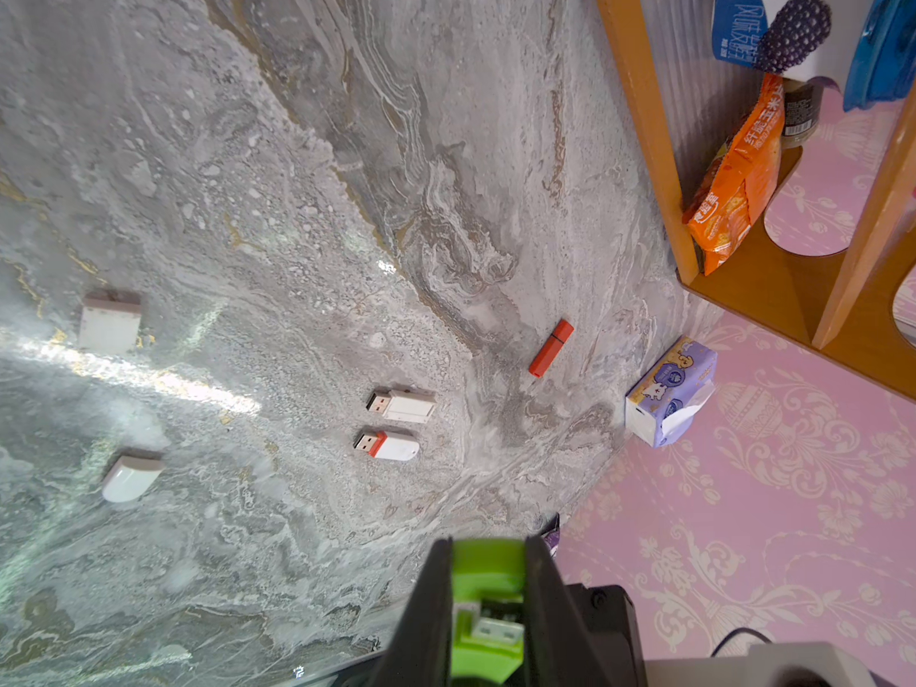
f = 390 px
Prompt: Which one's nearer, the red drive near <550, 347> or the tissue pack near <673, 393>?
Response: The red drive

